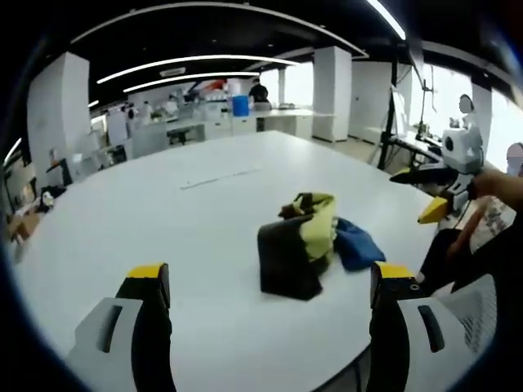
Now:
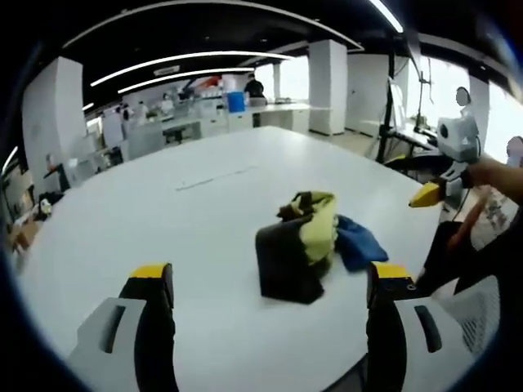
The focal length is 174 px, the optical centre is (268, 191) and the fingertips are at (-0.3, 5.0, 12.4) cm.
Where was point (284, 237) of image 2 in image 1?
[285, 234]
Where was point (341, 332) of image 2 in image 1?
[338, 329]
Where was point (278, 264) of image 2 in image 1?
[278, 260]
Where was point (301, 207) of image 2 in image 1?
[302, 208]
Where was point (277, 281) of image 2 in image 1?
[278, 277]
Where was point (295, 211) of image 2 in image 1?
[296, 210]
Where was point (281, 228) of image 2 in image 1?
[282, 225]
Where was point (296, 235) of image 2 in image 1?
[296, 232]
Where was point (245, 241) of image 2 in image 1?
[246, 239]
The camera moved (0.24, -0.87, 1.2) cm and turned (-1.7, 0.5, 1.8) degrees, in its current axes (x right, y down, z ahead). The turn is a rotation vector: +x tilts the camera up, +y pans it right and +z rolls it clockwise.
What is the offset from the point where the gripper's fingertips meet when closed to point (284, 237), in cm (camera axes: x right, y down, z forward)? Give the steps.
In image 1: (285, 234)
Lens distortion: small
With the camera's turn undone = (285, 234) rotated by (1.7, -0.5, -1.8) degrees = (285, 228)
Disparity in y = 228 - 237 = -9 px, too small to triangulate
Depth ~ 22.4 cm
Right of the camera = (x - centre x) * depth / focal length = (284 - 268) * 22.4 / 174 = 2.1 cm
Down from the camera = (y - centre y) * depth / focal length = (237 - 191) * 22.4 / 174 = 5.9 cm
Offset = (right, down, depth) - fingertips = (2.1, 5.9, 22.4) - (-0.3, 5.0, 12.4) = (2.4, 0.9, 10.0) cm
Would the fingertips close on that exact spot? no
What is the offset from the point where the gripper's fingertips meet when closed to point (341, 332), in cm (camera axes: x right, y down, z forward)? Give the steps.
In image 1: (338, 329)
Lens distortion: too large to triangulate
Depth ~ 15.5 cm
Right of the camera ~ 9.5 cm
Down from the camera ~ 18.3 cm
Offset = (right, down, depth) - fingertips = (9.5, 18.3, 15.5) - (-0.3, 5.0, 12.4) = (9.8, 13.3, 3.1) cm
Would the fingertips close on that exact spot? no
